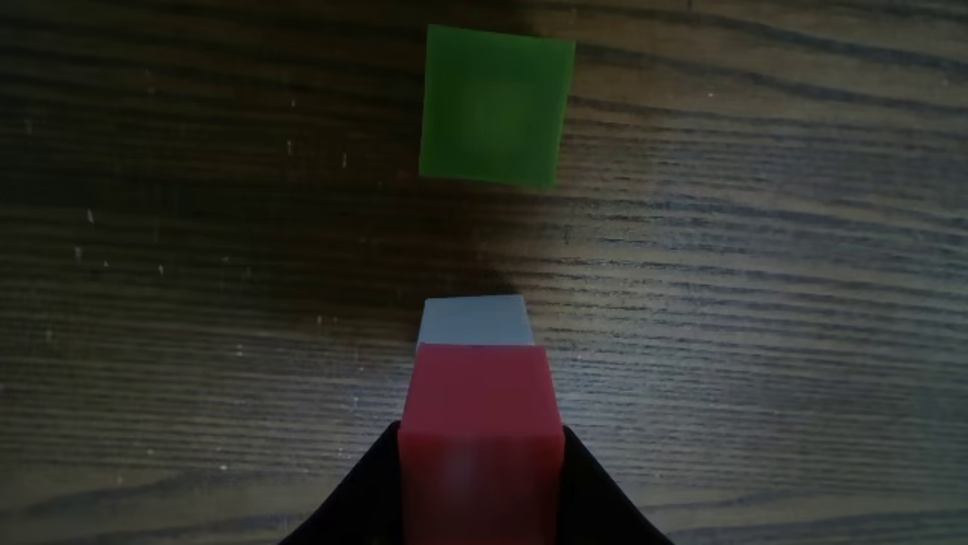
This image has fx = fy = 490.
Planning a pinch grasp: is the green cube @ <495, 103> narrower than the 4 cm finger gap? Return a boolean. True
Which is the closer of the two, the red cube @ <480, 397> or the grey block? The red cube.
